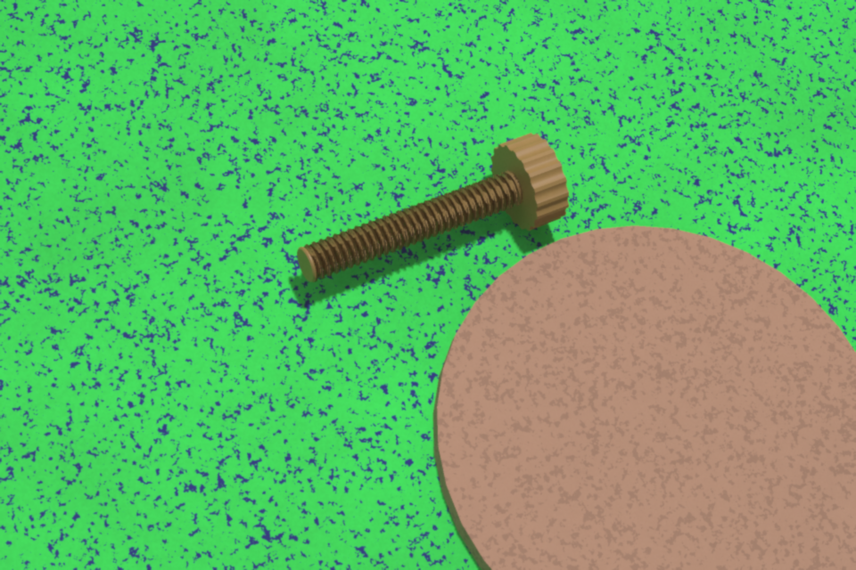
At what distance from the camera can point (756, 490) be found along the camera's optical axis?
512mm

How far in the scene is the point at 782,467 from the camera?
1.690ft

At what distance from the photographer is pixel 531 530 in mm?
498

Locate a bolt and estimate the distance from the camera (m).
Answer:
[509,190], 0.519 m

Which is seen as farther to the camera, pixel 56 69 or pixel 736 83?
pixel 736 83

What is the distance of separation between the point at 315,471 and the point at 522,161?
3.06 inches

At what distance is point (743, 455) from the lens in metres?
0.514

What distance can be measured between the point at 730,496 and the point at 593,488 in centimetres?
2.9

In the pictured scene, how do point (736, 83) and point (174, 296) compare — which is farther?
point (736, 83)

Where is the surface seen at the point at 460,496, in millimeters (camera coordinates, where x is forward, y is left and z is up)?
(497, -7, -42)

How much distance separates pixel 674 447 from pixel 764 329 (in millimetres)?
36

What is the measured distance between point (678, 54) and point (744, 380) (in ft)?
0.265

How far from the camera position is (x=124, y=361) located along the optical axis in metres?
0.499

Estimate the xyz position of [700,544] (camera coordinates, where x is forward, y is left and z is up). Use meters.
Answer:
(0.504, -0.055, -0.053)

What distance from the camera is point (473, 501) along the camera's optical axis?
49.8 cm

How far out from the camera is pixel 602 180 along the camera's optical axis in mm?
540

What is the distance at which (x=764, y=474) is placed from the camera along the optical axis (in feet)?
1.685
